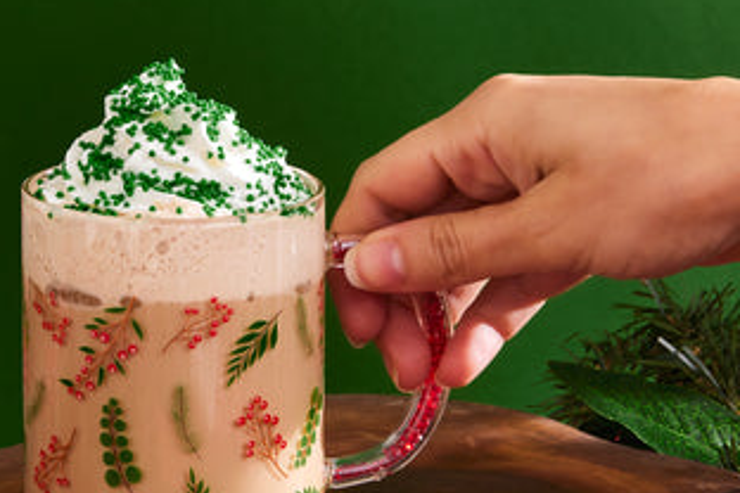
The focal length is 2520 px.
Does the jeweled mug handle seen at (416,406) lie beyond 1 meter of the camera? No
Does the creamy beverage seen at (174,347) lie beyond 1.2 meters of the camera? No
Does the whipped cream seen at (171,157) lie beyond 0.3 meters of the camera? Yes
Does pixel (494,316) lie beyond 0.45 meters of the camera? Yes
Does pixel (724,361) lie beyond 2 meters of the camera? No
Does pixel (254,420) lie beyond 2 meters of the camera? No
